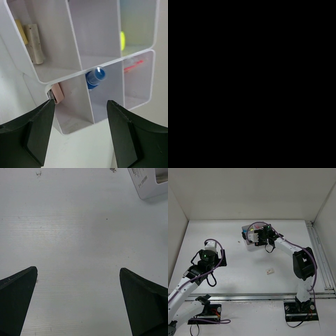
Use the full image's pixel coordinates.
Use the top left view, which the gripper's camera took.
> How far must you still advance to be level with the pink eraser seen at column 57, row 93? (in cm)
5.7
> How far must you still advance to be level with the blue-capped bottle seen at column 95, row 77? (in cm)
2.9
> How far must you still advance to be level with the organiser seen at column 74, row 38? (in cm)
4.9
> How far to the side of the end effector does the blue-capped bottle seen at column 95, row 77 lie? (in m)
right by 0.018
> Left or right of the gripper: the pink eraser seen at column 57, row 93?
left
